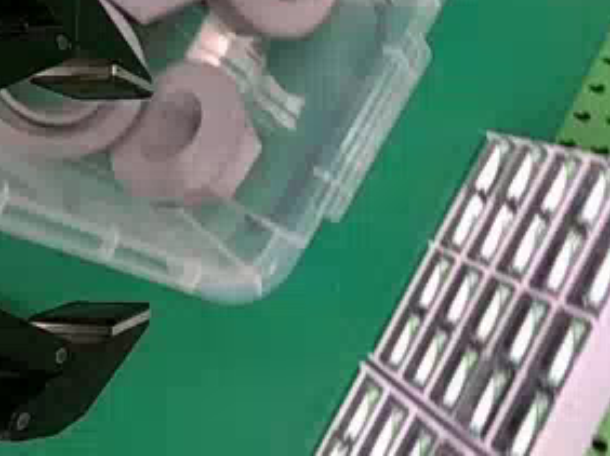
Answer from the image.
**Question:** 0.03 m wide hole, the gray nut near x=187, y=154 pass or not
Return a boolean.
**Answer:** false

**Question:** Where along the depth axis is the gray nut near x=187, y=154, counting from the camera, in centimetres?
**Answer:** about 29 cm

